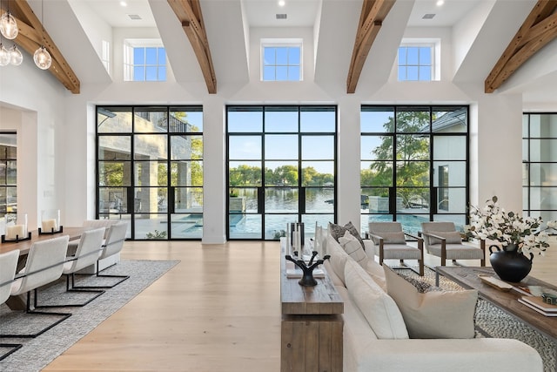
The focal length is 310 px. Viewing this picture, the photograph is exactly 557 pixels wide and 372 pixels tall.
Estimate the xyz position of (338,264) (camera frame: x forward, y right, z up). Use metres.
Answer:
(2.68, 0.51, -0.67)

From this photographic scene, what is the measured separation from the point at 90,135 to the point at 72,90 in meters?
1.08

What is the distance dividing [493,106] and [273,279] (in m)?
6.46

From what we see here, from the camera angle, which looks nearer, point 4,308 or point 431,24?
point 4,308

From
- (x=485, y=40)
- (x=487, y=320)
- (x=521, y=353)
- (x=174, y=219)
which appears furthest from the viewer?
(x=174, y=219)

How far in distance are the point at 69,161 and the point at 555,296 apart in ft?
28.9

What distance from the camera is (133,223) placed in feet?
25.3

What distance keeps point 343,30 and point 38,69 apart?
6389 millimetres

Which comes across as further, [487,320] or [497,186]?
[497,186]

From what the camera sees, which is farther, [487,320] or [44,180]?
[44,180]

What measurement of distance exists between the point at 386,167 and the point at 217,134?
4.16m

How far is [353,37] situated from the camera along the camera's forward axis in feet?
20.6

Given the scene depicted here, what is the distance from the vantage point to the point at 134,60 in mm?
7711

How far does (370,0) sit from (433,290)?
522 centimetres

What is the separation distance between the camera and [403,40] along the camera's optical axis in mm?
7422

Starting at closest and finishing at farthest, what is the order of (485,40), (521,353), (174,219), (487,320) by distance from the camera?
(521,353) → (487,320) → (485,40) → (174,219)

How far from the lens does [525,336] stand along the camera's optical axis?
2900 millimetres

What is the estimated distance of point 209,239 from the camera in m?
7.29

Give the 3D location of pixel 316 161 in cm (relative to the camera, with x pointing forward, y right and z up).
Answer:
(764, 92, 59)

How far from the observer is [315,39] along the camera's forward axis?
682 centimetres

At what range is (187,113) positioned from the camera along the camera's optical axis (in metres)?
7.73

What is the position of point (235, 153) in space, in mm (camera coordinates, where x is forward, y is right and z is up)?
(7695, -1058, 791)

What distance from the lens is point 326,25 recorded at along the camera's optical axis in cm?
612
